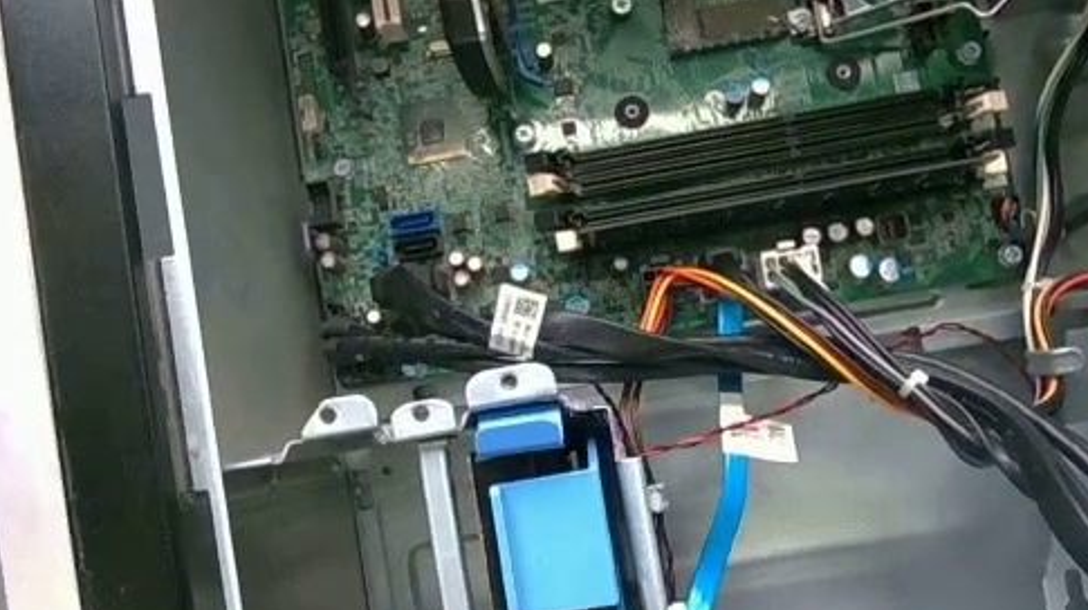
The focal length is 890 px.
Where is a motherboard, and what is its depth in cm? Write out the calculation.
Pixel: (600, 50)
Opposite edges: (291, 73), (991, 55)
Size in the image = √((991 − 291)² + (73 − 55)²) = 700 px
Physical size ≈ 24.7 cm
Distance = focal length × physical size ÷ size in the image = 890 × 24.7 ÷ 700 = 31.4 cm
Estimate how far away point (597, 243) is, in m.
0.300
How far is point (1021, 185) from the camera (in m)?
0.308
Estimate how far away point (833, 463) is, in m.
0.322
